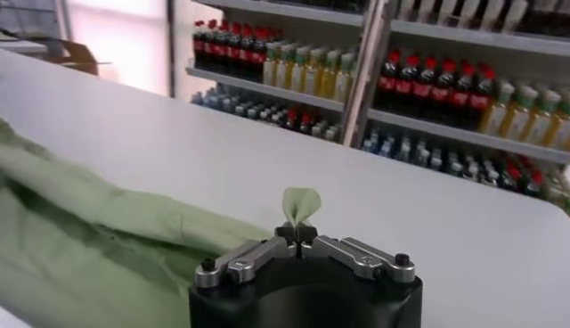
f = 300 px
**Question:** Is it point x=165, y=87 or point x=482, y=216 that's farther from the camera?
**Answer:** Point x=165, y=87 is further.

**Question:** Is it point x=134, y=75 or point x=59, y=278 that's farther from the camera?
**Answer:** Point x=134, y=75 is further.

**Question:** Is it point x=130, y=92 or point x=467, y=311 that's farther from the camera?
**Answer:** Point x=130, y=92 is further.

**Question:** Could you estimate how far point x=232, y=122 is from the camera?
**Answer:** It's roughly 69.7 cm from the lens.

**Question:** How distant is point x=482, y=216 from point x=165, y=87?
**Answer:** I get 251.0 cm.

**Question:** Please determine how far apart point x=134, y=75 and point x=130, y=92 are.
**Answer:** My estimate is 207.3 cm.

